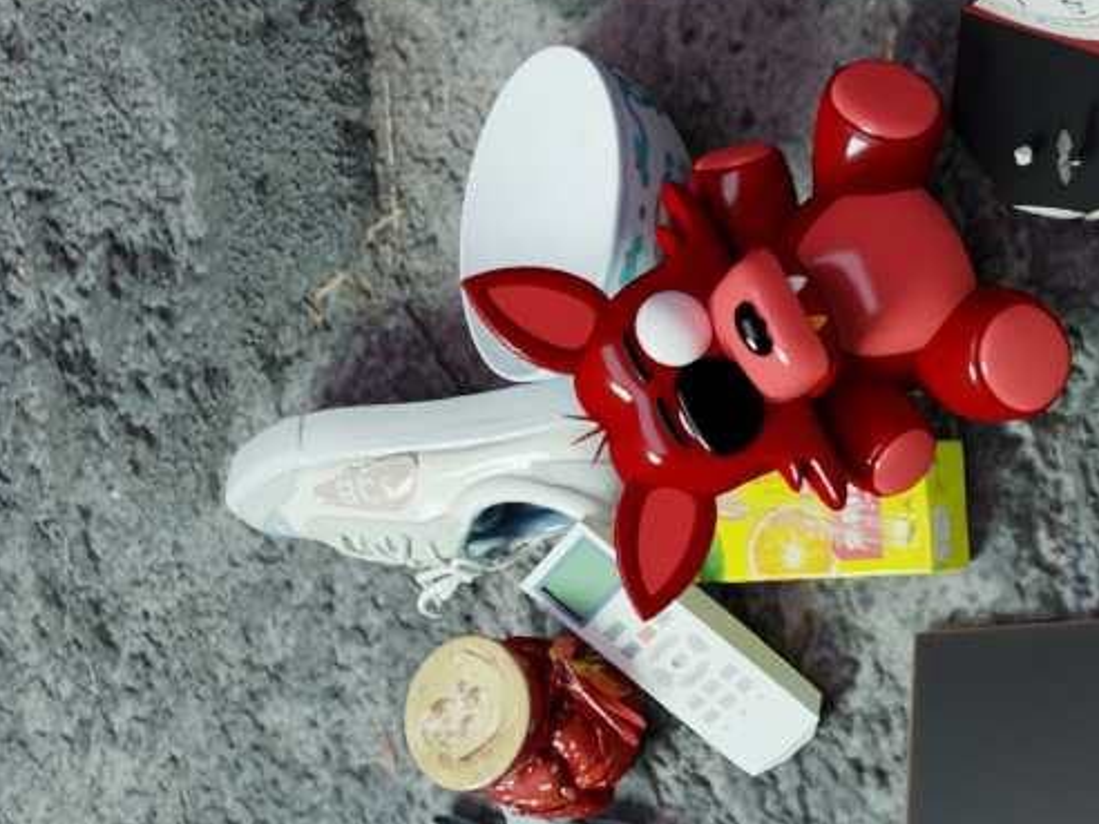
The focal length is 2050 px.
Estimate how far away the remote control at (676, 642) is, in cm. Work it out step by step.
Edge pixels: (555, 543), (802, 748)
True size parallel to the image plane ≈ 14.4 cm
Apparent size = √((802 − 555)² + (748 − 543)²) = 321 px
Distance = focal length × true size / apparent size = 2050 × 14.4 / 321 = 92.0 cm
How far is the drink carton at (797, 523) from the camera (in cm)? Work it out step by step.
Edge pixels: (716, 523), (967, 506)
True size parallel to the image plane ≈ 11.0 cm
Apparent size = √((967 − 716)² + (523 − 506)²) = 252 px
Distance = focal length × true size / apparent size = 2050 × 11.0 / 252 = 89.5 cm
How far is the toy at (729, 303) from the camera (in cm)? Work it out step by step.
Edge pixels: (620, 580), (1067, 333)
True size parallel to the image plane ≈ 20.2 cm
Apparent size = √((1067 − 620)² + (580 − 333)²) = 511 px
Distance = focal length × true size / apparent size = 2050 × 20.2 / 511 = 81.0 cm
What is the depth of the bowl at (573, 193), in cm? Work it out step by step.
Edge pixels: (616, 69), (506, 381)
True size parallel to the image plane ≈ 14.6 cm
Apparent size = √((616 − 506)² + (381 − 69)²) = 331 px
Distance = focal length × true size / apparent size = 2050 × 14.6 / 331 = 90.4 cm
